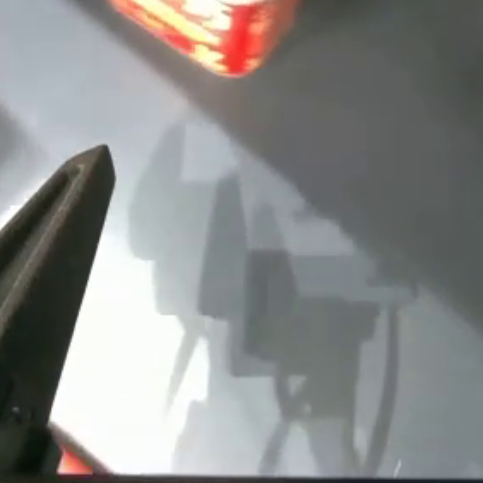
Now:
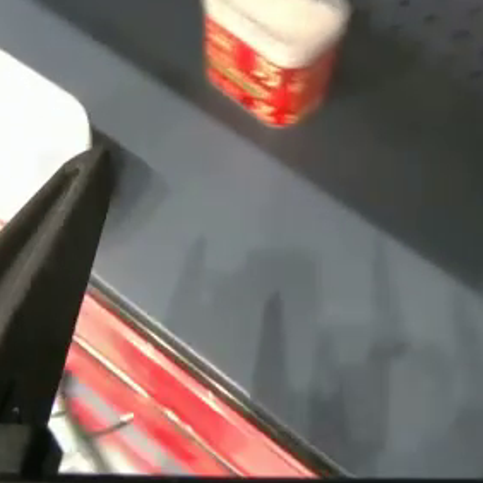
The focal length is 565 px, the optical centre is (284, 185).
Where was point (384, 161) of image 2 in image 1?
[377, 128]
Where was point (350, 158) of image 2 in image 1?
[327, 122]
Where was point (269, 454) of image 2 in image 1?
out of view
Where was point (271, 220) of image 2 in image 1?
[204, 223]
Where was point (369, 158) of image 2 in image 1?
[355, 123]
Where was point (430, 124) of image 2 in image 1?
[451, 66]
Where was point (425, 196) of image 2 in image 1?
[431, 184]
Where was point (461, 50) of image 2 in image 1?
out of view
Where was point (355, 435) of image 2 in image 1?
out of view
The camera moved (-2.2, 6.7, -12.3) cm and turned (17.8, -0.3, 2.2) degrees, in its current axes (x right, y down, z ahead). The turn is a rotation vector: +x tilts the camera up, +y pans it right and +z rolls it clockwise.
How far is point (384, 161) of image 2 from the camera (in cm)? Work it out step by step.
Match in image 1: (377, 128)
Lens distortion: small
Without the rotation = (377, 128) rotated by (-17.8, 0.3, -2.2) degrees = (383, 302)
Disparity in y = 302 - 161 = 141 px
Pixels from centre = 302 - 185 = 117 px
Depth = (focal length × move down - pixels from centre × move ahead) / disparity = (565 × 6.7 - 117 × (-12.3)) / 141 = (3785.5 - (-1439.1)) / 141 = 5224.6 / 141 = 37.1 cm
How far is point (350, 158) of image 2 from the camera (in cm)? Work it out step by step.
Match in image 1: (327, 122)
Lens distortion: small
Without the rotation = (327, 122) rotated by (-17.8, 0.3, -2.2) degrees = (332, 298)
Disparity in y = 298 - 158 = 140 px
Pixels from centre = 298 - 185 = 113 px
Depth = (focal length × move down - pixels from centre × move ahead) / disparity = (565 × 6.7 - 113 × (-12.3)) / 140 = (3785.5 - (-1389.9)) / 140 = 5175.4 / 140 = 37.0 cm
